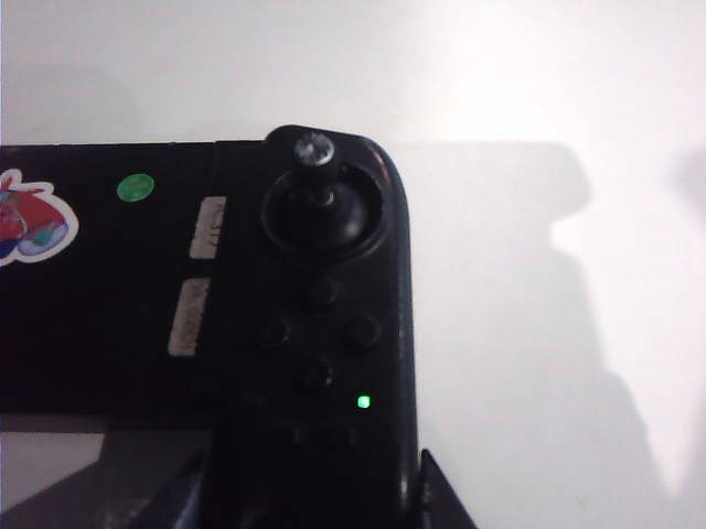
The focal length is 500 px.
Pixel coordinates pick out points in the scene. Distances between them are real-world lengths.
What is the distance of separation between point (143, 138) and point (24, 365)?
10.8 cm

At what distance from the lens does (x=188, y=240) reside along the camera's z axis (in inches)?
4.81

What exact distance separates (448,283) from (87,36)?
0.201 m

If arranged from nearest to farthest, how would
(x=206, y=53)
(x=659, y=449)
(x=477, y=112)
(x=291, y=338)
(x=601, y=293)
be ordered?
(x=291, y=338) < (x=659, y=449) < (x=601, y=293) < (x=477, y=112) < (x=206, y=53)

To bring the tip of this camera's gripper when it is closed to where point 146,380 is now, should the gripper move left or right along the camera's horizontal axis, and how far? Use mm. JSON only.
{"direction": "left", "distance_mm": 36}

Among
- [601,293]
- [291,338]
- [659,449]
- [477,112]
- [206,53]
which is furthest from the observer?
[206,53]

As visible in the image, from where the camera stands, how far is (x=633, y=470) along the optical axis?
123 millimetres

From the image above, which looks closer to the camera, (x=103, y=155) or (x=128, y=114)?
(x=103, y=155)

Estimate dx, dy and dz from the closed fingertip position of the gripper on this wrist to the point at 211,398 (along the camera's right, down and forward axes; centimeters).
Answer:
(-2.0, -1.1, 0.2)

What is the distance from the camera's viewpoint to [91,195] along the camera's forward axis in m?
0.135

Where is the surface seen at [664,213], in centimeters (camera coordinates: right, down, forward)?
(9.8, -1.6, 16.3)

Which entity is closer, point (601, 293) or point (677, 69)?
point (601, 293)

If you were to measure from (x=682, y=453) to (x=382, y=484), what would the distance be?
0.087 meters

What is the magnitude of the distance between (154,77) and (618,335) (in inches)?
7.83

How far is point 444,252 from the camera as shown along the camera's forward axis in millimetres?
159

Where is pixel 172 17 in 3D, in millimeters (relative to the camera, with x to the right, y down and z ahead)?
(-87, -114, 234)

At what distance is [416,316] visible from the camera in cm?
14.7

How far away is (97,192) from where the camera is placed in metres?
0.135

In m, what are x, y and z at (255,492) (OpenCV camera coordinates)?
(-0.017, 0.038, 0.084)

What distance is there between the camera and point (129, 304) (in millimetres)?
115

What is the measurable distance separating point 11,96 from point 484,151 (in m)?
0.194

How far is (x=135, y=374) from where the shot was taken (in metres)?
0.106

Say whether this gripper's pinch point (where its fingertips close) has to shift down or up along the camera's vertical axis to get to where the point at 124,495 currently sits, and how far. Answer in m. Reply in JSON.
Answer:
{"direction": "down", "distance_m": 0.021}

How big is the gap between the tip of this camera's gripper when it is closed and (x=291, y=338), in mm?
23

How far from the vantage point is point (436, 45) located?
0.214 meters

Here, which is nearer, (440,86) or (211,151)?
(211,151)

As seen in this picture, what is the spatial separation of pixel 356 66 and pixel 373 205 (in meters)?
0.122
